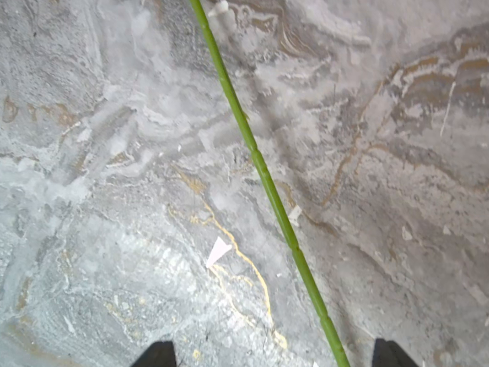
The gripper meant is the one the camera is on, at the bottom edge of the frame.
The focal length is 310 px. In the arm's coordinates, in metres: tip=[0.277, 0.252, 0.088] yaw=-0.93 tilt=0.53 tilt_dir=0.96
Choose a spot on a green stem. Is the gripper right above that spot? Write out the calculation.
Green stem: at (280, 211)
Going straight down, the gripper lands at: (302, 287)
Offset right in the image ~ -0.012 m
Offset up in the image ~ 0.038 m
Image right, in the arm's axes = (cos(yaw), sin(yaw)) = (cos(-0.93), sin(-0.93)) = (0.598, -0.802)
Image up, in the arm's axes = (-sin(yaw), cos(yaw)) = (0.802, 0.598)
Move = offset right * image right + offset up * image up = -0.012 * (0.598, -0.802) + 0.038 * (0.802, 0.598) = (0.023, 0.032) m
New position = tip + move = (0.277, 0.252) + (0.023, 0.032) = (0.300, 0.284) m
Length of the move = sqrt(0.023**2 + 0.032**2) = 0.039 m
Lined up (within 0.02 m)? 0.039 >= 0.02, so no
